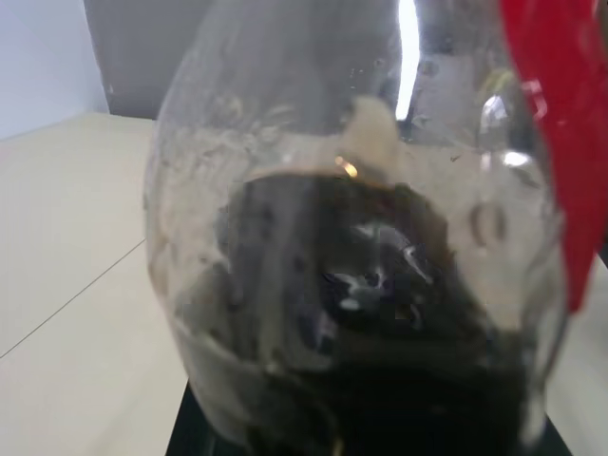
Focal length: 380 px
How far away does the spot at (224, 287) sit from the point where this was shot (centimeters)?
Roughly 12.3 cm from the viewpoint.
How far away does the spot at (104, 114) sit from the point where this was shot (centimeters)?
Roughly 69.4 cm from the viewpoint.
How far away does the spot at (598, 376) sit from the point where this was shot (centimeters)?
Roughly 21.6 cm from the viewpoint.
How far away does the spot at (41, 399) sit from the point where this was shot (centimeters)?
Roughly 19.6 cm from the viewpoint.
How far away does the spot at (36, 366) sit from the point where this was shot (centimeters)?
Roughly 21.5 cm from the viewpoint.
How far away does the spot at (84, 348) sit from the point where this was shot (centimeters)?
Roughly 22.6 cm from the viewpoint.
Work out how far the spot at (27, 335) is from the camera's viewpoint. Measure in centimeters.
23.5 cm.
